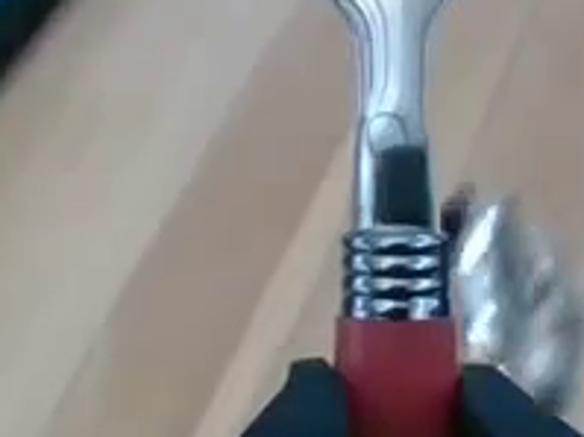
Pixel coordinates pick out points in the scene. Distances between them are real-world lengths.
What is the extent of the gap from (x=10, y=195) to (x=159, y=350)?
0.099m

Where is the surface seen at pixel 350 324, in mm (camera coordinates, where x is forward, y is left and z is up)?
(98, -6, -11)

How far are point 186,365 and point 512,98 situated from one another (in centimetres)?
15.6

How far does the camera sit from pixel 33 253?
0.342 m

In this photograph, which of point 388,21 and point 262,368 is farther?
point 262,368

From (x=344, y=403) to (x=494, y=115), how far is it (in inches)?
10.70

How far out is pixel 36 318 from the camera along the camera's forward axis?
1.061ft

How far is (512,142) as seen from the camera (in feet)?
1.118

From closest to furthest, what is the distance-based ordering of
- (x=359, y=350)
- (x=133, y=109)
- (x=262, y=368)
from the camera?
1. (x=359, y=350)
2. (x=262, y=368)
3. (x=133, y=109)

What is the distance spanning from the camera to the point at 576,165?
329mm

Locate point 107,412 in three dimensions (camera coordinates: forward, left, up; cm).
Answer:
(29.7, 5.8, -6.1)

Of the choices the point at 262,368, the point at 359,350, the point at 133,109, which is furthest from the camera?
the point at 133,109

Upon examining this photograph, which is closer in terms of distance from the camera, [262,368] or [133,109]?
[262,368]

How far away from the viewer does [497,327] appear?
0.944 ft

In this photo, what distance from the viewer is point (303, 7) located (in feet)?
1.337

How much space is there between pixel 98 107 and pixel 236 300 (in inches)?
4.61

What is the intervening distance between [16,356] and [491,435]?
25.7 cm

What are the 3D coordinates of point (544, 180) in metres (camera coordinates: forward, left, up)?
(0.327, -0.087, 0.013)

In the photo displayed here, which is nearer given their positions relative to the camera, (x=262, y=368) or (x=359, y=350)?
(x=359, y=350)

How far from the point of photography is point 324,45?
1.277 feet

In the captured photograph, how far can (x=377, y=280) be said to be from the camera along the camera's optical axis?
9.8cm

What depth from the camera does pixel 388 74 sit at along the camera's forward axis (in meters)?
0.102

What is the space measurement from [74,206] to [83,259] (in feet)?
0.085
